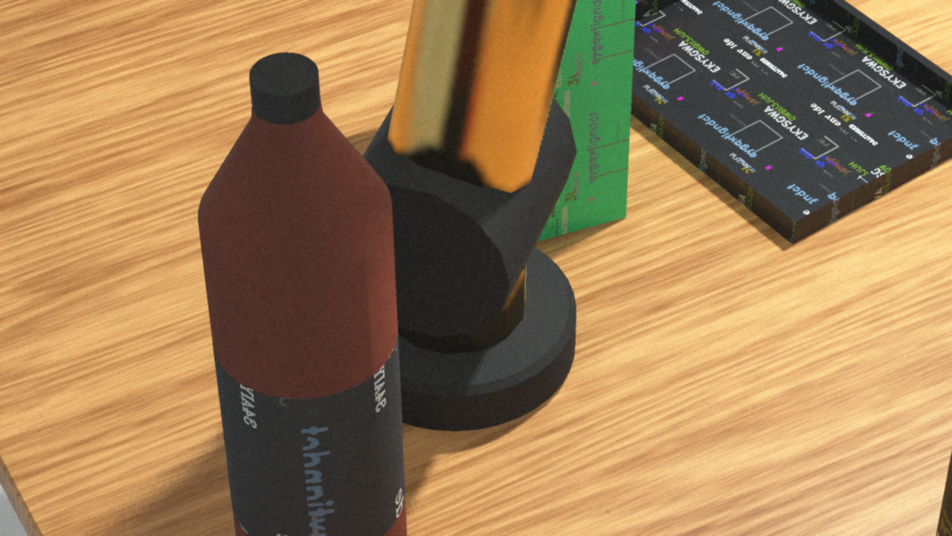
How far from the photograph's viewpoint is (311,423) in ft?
3.67

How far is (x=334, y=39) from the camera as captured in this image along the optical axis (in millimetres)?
1556

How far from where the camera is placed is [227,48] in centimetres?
155.0

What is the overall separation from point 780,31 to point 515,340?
1.178 feet

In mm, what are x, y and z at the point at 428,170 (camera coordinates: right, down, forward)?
(-24, -49, 1209)

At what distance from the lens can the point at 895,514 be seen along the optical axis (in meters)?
1.26

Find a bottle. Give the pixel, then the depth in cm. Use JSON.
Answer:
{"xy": [304, 319], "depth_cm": 107.3}

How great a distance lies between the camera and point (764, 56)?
1.53 meters

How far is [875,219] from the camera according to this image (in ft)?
4.67

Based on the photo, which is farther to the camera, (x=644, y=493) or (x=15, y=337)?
(x=15, y=337)

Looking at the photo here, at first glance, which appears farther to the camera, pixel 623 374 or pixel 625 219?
pixel 625 219

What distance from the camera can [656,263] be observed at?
4.589ft

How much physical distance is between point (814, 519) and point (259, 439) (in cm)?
30.8

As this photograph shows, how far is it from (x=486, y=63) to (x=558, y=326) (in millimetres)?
210

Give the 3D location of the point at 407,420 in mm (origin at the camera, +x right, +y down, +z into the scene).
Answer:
(-37, 82, 1300)

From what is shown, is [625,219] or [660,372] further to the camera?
[625,219]

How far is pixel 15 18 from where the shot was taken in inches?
62.02

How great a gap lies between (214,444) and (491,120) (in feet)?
0.83
